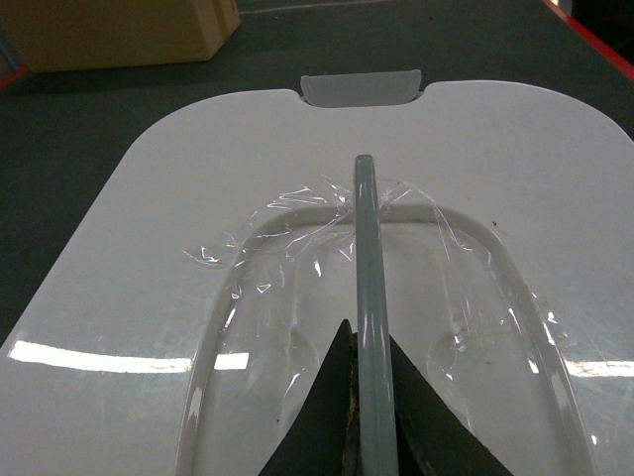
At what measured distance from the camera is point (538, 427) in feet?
0.321

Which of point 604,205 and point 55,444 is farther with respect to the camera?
point 604,205

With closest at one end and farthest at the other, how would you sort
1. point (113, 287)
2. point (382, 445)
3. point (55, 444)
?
1. point (382, 445)
2. point (55, 444)
3. point (113, 287)

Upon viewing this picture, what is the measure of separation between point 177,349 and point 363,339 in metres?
0.068

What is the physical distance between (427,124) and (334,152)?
4.7cm

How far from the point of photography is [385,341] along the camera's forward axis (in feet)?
0.248

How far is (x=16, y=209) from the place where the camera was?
22.13 inches

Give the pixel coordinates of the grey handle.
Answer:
(369, 279)

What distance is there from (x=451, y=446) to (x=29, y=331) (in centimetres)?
13.2

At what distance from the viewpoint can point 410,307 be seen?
124 mm

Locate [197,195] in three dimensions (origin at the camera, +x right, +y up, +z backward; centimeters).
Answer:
(-5.4, 2.2, -16.8)

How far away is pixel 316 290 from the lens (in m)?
0.133

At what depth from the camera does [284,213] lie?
0.510 feet

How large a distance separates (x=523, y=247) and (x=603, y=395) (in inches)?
2.03

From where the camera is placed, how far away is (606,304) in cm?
11.8

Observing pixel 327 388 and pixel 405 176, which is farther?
pixel 405 176

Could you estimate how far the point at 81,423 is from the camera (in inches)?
4.15

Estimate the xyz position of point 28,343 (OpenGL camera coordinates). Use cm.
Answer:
(-9.3, -3.0, -12.4)
